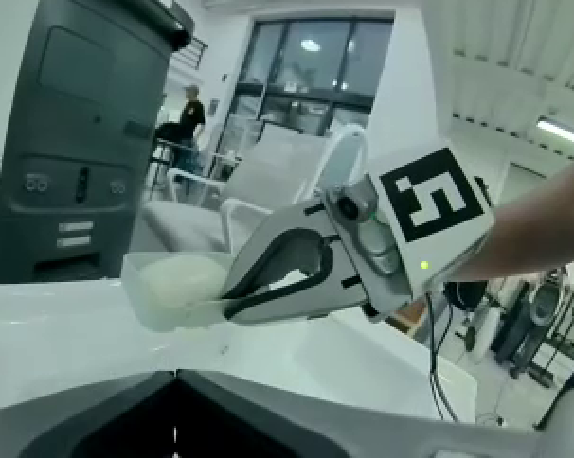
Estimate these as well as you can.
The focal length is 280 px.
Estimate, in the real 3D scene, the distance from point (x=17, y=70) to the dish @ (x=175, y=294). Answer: roughly 23.5 cm
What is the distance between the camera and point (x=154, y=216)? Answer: roughly 94.4 cm
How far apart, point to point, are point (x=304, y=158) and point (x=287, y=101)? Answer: roughly 547.2 cm
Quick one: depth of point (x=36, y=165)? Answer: roughly 39.6 cm
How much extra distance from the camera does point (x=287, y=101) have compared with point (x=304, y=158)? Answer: roughly 489.6 cm
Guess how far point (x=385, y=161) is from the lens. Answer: roughly 20.7 cm
